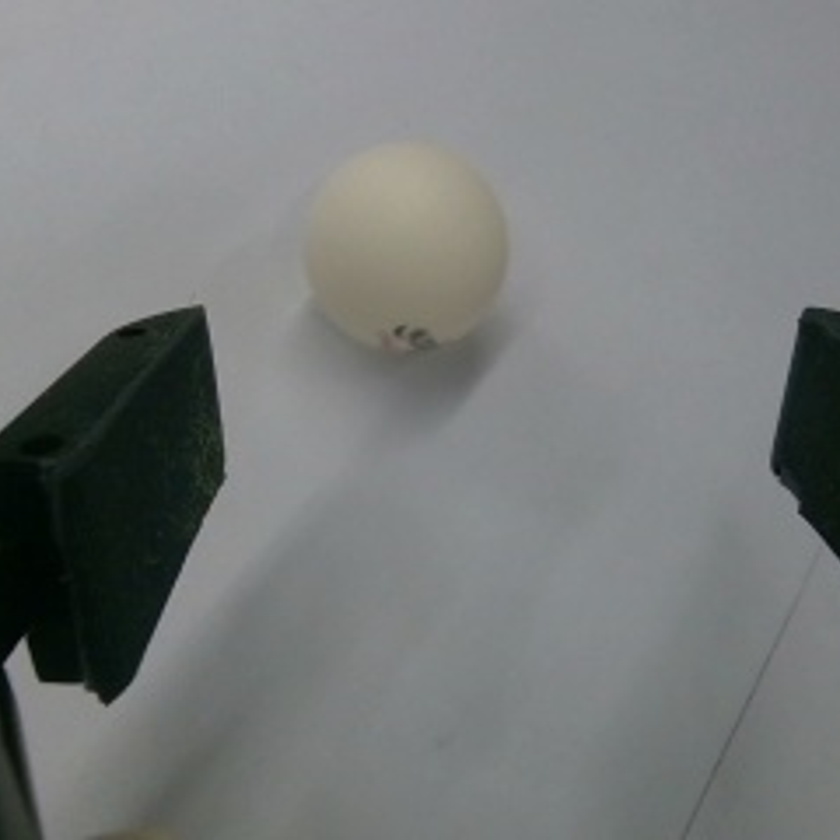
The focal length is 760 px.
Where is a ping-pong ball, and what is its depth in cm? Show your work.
Location: (407, 229)
Edge pixels: (406, 145), (406, 348)
Apparent size = 348 - 145 = 203 px
Real size ~ 3.6 cm
Distance = focal length * real size / apparent size = 760 * 3.6 / 203 = 13.5 cm
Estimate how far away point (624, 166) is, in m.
0.203
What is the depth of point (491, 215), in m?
0.142
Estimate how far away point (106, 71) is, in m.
0.188
